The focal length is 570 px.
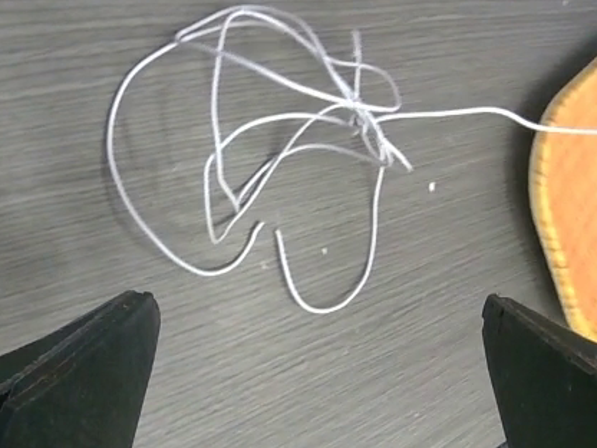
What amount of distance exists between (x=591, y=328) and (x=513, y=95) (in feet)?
0.57

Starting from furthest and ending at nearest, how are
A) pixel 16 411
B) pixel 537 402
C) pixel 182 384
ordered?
pixel 182 384 > pixel 537 402 > pixel 16 411

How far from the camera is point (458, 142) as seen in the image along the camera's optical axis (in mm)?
324

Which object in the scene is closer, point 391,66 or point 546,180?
point 391,66

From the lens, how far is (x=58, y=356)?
9.7 centimetres

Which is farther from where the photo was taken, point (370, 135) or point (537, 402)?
point (370, 135)

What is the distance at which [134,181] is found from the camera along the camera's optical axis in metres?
0.23

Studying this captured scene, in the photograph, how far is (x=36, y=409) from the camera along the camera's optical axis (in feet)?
0.29

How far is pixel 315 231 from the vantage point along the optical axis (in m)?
0.28

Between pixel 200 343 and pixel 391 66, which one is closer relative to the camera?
pixel 200 343

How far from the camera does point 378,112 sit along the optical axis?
0.29 m

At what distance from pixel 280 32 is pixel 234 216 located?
0.278ft

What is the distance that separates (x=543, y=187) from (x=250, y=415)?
0.704ft

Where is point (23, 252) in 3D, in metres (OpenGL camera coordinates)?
(-0.098, -0.010, -0.206)

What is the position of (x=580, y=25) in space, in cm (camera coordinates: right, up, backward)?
(19.6, 13.8, -38.0)

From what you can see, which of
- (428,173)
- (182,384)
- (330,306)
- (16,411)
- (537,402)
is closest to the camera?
(16,411)

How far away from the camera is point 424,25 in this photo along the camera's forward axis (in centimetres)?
30.0

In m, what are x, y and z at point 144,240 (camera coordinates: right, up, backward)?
(-0.062, -0.007, -0.230)

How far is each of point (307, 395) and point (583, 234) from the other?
24.2 cm

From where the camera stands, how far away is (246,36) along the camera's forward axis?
24.5cm

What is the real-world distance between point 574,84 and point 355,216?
0.18 meters

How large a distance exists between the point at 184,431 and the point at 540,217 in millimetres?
239

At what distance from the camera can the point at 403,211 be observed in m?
0.31
